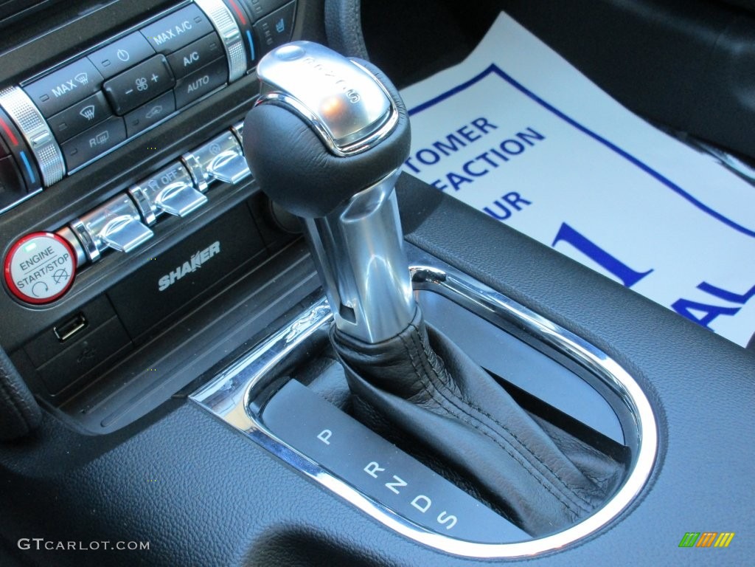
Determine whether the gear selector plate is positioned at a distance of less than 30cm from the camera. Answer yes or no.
No.

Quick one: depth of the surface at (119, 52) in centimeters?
54.1cm.

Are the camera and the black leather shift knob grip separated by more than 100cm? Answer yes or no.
No.

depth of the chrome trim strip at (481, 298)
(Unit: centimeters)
59.4cm.

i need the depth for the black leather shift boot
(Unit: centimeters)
54.3cm.

